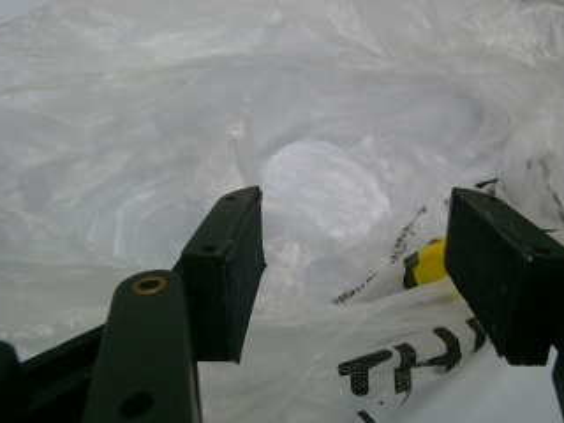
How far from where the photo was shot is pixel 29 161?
181 millimetres

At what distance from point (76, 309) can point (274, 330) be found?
6.2cm

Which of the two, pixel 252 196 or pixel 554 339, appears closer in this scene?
pixel 554 339

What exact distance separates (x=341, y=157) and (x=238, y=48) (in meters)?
0.084

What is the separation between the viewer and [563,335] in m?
0.067

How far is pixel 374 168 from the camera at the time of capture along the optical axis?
21.9 cm

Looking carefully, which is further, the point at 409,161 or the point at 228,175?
the point at 409,161

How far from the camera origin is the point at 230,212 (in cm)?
9.2

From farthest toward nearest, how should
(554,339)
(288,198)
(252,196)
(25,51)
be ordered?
(288,198)
(25,51)
(252,196)
(554,339)

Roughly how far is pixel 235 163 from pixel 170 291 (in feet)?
0.349

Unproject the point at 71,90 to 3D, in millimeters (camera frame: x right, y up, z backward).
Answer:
(-92, 53, -177)

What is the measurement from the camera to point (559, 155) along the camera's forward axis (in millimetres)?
208

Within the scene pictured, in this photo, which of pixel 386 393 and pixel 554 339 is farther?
pixel 386 393

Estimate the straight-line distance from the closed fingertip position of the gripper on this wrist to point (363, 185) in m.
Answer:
0.107

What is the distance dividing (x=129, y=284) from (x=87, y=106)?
14.1 centimetres

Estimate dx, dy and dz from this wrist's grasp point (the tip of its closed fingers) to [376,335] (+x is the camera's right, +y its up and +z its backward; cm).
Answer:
(1.2, -4.0, -1.7)

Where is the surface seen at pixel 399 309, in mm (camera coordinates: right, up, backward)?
(43, -36, -137)

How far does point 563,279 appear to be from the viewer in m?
0.067

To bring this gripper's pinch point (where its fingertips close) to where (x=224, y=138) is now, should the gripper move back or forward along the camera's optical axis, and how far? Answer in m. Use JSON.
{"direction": "forward", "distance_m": 0.065}

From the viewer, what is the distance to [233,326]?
7.9 centimetres

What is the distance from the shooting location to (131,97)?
0.638ft

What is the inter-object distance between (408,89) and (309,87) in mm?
67

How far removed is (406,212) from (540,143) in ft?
0.329

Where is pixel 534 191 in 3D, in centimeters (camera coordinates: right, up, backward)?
(14.5, 1.2, -20.7)

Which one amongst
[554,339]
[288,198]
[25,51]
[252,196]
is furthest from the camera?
[288,198]

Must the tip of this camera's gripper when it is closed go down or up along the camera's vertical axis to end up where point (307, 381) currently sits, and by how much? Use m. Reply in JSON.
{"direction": "down", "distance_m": 0.051}

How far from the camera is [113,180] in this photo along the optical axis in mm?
187
